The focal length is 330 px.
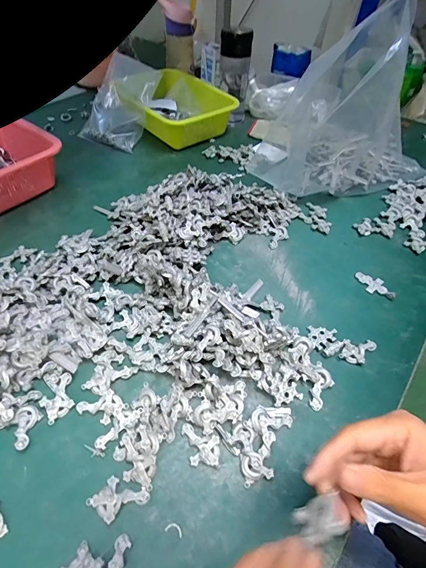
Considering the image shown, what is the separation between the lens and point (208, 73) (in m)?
0.914

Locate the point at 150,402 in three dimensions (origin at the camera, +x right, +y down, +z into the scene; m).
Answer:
(-0.064, 0.121, 0.340)

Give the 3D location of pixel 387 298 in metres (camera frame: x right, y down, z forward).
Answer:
(0.238, 0.020, 0.453)

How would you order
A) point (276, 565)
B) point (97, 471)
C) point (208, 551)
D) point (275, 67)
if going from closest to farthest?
point (276, 565), point (208, 551), point (97, 471), point (275, 67)

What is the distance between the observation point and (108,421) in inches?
13.23

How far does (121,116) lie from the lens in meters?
0.728

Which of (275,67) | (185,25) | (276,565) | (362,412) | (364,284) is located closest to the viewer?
(276,565)

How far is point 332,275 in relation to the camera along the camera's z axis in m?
0.492

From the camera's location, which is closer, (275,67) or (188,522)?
(188,522)

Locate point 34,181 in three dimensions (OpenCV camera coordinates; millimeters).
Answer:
(-313, -179, 581)

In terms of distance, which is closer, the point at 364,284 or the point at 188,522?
the point at 188,522

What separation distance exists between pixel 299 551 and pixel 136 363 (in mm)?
241

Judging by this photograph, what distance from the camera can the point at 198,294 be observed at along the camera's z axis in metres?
0.406

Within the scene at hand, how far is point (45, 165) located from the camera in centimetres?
56.9

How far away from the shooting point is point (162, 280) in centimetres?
42.1

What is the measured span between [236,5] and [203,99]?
1899 millimetres

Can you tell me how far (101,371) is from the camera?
1.198 ft

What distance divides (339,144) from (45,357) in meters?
0.684

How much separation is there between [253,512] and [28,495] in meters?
0.199

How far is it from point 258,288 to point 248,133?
0.502 metres

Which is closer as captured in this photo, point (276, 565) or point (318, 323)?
point (276, 565)

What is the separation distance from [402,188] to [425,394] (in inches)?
32.77

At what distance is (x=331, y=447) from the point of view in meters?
0.209
